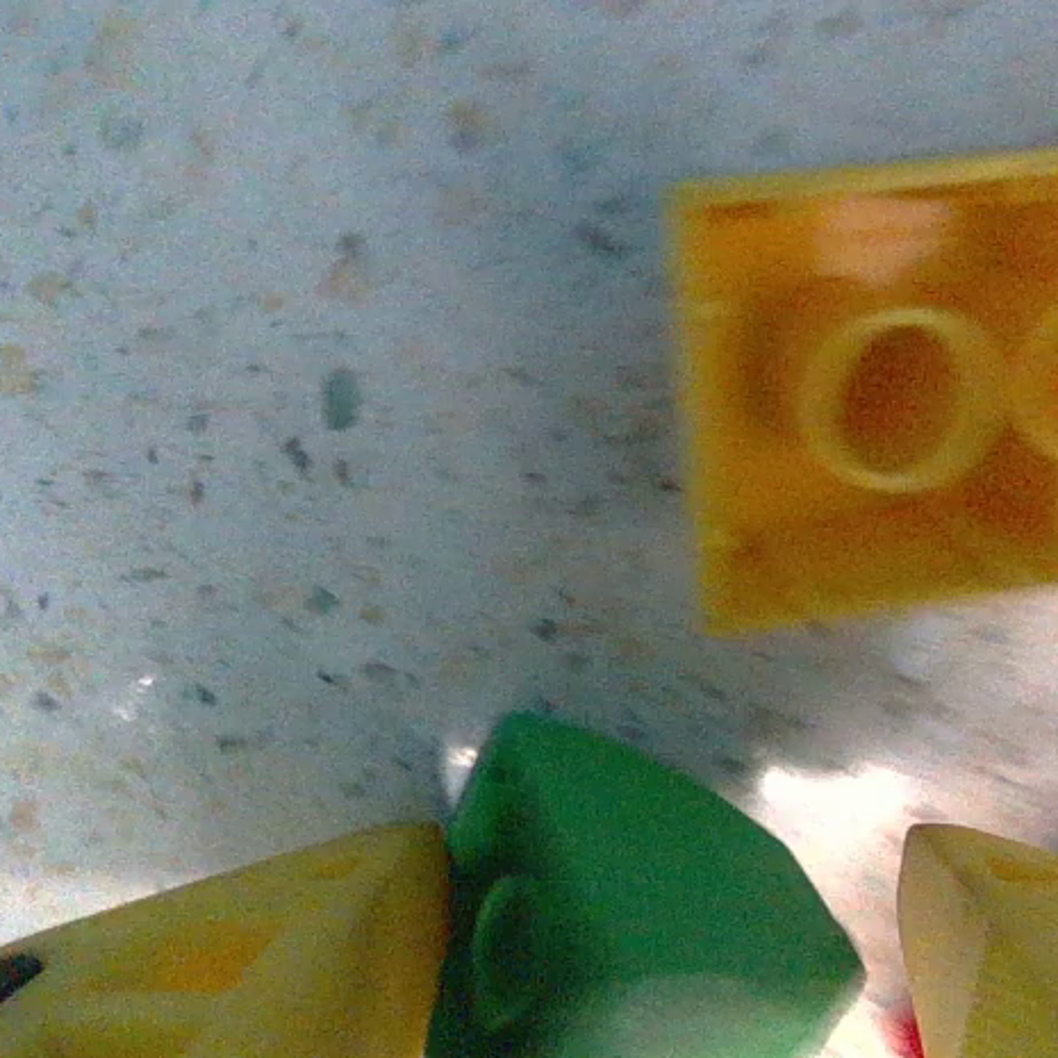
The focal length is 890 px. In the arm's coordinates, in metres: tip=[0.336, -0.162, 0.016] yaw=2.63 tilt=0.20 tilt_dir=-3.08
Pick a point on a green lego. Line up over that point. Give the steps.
Green lego: at (624, 913)
Where the gripper would land: (669, 870)
Error right in the picture ≈ -0.006 m
Error up in the picture ≈ 0.007 m (as if seen from straight overhead; perspective puts the point's pixel below the landing spot)
Picture right, in the arm's axes = (cos(yaw), sin(yaw)) = (cos(2.63), sin(2.63)) = (-0.872, 0.490)
Picture up, in the arm's axes = (-sin(yaw), cos(yaw)) = (-0.490, -0.872)
Move = error right × picture right + error up × picture up = -0.006 × (-0.872, 0.490) + 0.007 × (-0.490, -0.872) = (0.002, -0.009) m
New position = tip + move = (0.336, -0.162) + (0.002, -0.009) = (0.338, -0.171) m
Distance to move = √(0.002² + (-0.009)²) = 0.009 m
Lined up already (within 0.02 m)? 0.009 < 0.02, so yes
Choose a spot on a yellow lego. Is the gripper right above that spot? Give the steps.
Yellow lego: at (1022, 387)
Where the gripper would land: (669, 870)
Error right in the picture ≈ 0.023 m
Error up in the picture ≈ 0.053 m
Picture right, in the arm's axes = (cos(yaw), sin(yaw)) = (cos(2.63), sin(2.63)) = (-0.872, 0.490)
Picture up, in the arm's axes = (-sin(yaw), cos(yaw)) = (-0.490, -0.872)
Move = error right × picture right + error up × picture up = 0.023 × (-0.872, 0.490) + 0.053 × (-0.490, -0.872) = (-0.046, -0.035) m
New position = tip + move = (0.336, -0.162) + (-0.046, -0.035) = (0.290, -0.197) m
Distance to move = √((-0.046)² + (-0.035)²) = 0.058 m
Lined up (within 0.02 m)? 0.058 ≥ 0.02, so no
